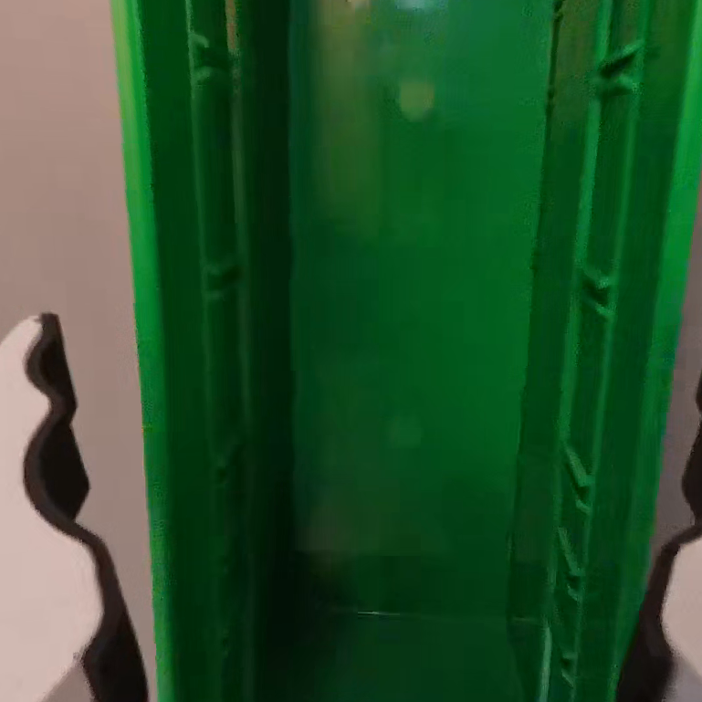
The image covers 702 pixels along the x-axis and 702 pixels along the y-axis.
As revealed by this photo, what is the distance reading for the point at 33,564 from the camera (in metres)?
0.078

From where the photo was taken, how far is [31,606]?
74mm

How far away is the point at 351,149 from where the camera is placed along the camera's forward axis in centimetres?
20.8

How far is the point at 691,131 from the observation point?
0.400 feet

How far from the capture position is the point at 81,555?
79mm

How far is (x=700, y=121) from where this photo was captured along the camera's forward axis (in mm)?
122
